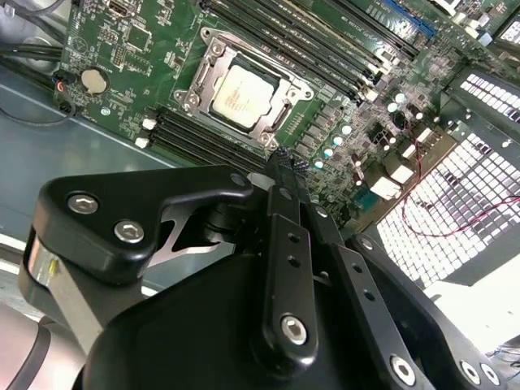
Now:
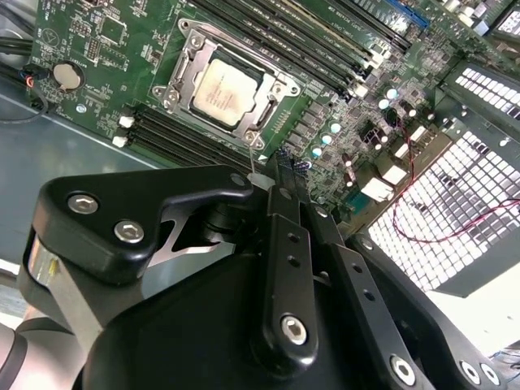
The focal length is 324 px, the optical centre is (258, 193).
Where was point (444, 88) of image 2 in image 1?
[449, 92]
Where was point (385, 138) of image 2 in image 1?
[393, 139]
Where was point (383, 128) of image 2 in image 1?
[391, 130]
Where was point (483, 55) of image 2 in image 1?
[487, 63]
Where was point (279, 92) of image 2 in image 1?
[294, 96]
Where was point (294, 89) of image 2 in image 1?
[308, 94]
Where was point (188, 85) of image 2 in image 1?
[208, 90]
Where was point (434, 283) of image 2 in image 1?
[441, 274]
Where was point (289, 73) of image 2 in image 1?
[303, 78]
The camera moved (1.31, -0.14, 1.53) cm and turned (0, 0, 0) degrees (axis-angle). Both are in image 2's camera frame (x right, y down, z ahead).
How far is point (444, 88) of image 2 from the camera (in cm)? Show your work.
In image 1: (449, 92)
Lens distortion: small
With the camera's turn undone = (449, 92) rotated by (0, 0, 0) degrees = (449, 92)
Shift in x = 449 - 444 = 5 px, too small to triangulate
Estimated depth ~ 24.6 cm
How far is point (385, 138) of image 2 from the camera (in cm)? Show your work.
In image 1: (393, 139)
Lens distortion: small
With the camera's turn undone = (393, 139) rotated by (0, 0, 0) degrees = (393, 139)
Shift in x = 393 - 385 = 8 px, too small to triangulate
Estimated depth ~ 26.5 cm
